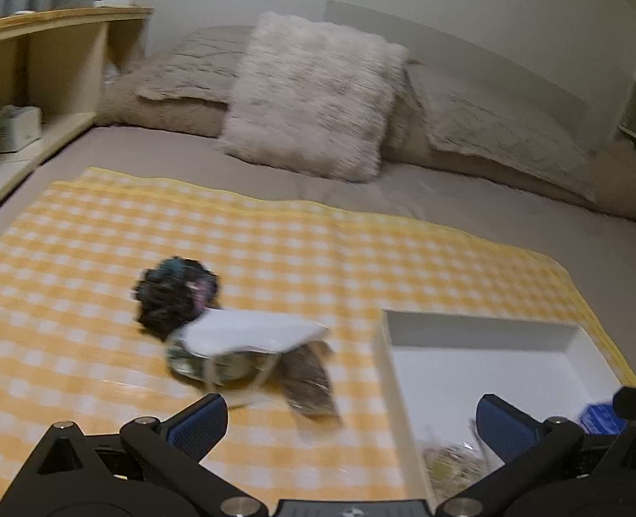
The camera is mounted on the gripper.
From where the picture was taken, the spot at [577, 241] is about 838 millimetres away.
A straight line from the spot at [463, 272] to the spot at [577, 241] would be 521 millimetres long.
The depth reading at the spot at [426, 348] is 422 millimetres.
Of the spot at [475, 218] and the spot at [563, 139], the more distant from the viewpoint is the spot at [563, 139].
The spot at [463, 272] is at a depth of 586 millimetres.
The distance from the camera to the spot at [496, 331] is 428 millimetres.
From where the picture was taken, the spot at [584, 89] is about 1209 millimetres away.
